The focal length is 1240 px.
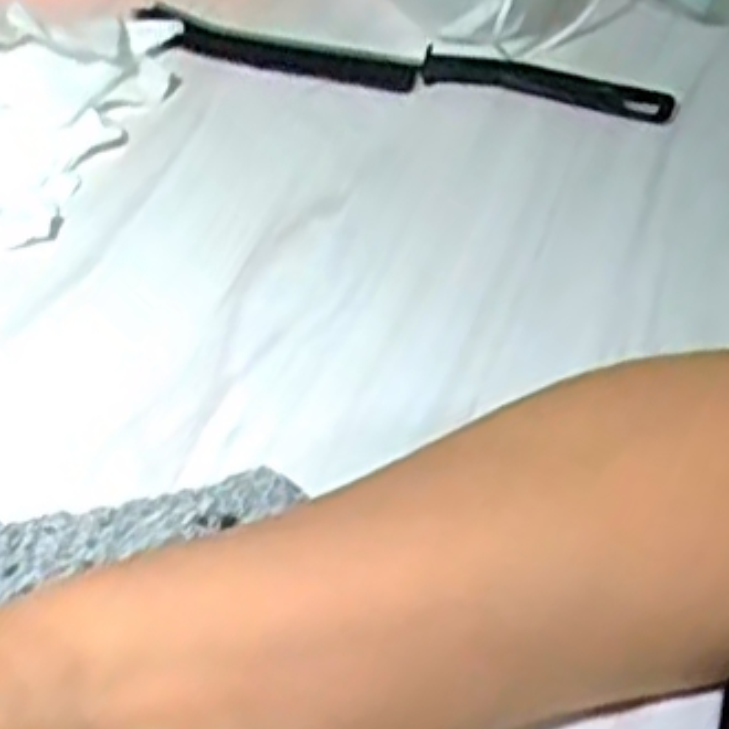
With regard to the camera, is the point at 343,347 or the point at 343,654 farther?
the point at 343,347

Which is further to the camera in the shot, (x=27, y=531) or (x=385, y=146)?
(x=385, y=146)

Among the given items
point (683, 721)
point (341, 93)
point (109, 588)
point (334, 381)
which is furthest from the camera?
point (341, 93)

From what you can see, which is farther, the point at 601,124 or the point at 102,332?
the point at 601,124

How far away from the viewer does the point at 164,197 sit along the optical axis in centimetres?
44.3

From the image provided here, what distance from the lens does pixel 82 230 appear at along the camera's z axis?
1.395 feet

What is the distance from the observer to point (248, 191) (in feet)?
1.49

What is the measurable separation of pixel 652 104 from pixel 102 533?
30.9cm

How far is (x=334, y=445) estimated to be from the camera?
367mm

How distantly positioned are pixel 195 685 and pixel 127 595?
0.02 m

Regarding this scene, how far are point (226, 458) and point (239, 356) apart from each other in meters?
0.04

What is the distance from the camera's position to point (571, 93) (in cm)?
52.1

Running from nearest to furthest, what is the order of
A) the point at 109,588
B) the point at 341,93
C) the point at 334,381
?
the point at 109,588 < the point at 334,381 < the point at 341,93

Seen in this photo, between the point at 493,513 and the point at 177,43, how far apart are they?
30.7 centimetres

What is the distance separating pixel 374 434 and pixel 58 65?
219mm

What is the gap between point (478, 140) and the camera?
51.5 cm

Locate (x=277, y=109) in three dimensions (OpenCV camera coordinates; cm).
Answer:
(-3.5, -10.2, 49.0)

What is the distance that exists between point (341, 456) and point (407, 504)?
9.0 centimetres

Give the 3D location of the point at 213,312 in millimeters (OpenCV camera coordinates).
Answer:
(-49, -17, 399)

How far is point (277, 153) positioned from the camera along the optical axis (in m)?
0.47

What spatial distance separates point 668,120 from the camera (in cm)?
52.1

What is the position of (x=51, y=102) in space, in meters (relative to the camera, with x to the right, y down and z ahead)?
(-0.120, -0.100, 0.466)

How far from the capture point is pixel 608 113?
20.33 inches
